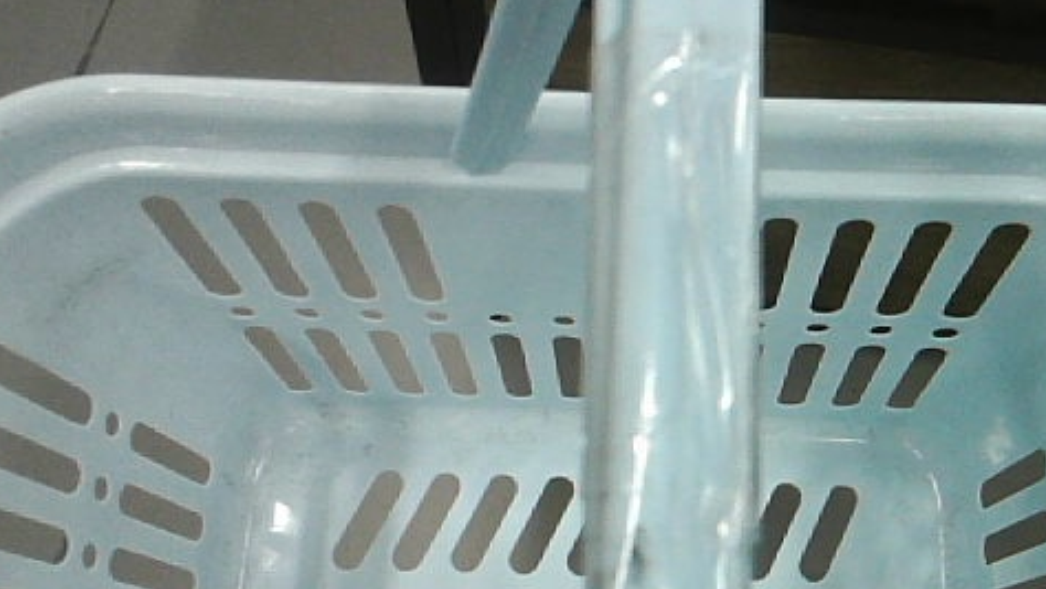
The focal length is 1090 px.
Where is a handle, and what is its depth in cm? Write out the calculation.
Position in the image: (671, 287)
Opposite edges: (586, 484), (754, 486)
Size in pixels = √((754 − 586)² + (486 − 484)²) = 168 px
True size ≈ 1.5 cm
Distance = focal length × true size ÷ size in pixels = 1090 × 1.5 ÷ 168 = 9.7 cm
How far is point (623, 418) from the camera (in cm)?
9.4
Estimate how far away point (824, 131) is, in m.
0.218
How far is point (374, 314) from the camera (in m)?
0.297
